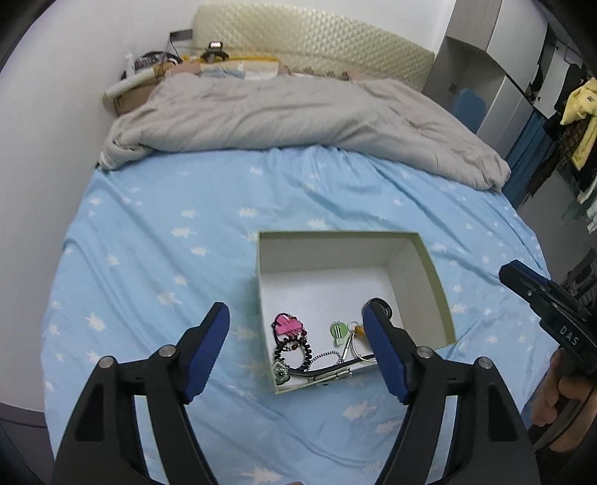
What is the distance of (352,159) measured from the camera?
23.15 inches

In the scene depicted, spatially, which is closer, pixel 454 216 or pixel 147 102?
pixel 454 216

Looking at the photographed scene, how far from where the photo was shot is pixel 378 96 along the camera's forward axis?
36.30 inches

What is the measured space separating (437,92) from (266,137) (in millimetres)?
1836

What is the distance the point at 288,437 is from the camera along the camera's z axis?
217 mm

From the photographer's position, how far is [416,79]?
1252 mm

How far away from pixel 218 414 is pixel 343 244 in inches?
11.22

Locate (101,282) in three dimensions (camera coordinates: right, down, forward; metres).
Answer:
(-0.327, 0.062, 0.280)

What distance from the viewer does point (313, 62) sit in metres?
1.169

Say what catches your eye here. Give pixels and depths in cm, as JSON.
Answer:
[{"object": "blue sheet", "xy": [156, 239], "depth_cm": 34.5}, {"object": "sparkly clasp", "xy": [328, 375], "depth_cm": 19.1}, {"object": "open box", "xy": [430, 268], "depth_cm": 29.0}]

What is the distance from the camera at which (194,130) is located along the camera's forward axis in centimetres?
47.8

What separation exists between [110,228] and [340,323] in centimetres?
45.0

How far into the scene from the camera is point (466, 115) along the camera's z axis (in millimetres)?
1121

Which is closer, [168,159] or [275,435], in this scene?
[275,435]

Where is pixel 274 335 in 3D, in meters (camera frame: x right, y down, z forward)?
(-0.029, 0.122, 0.297)

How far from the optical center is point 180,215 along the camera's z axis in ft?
1.290

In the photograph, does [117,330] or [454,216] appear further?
[454,216]

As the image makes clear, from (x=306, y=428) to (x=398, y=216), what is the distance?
457mm
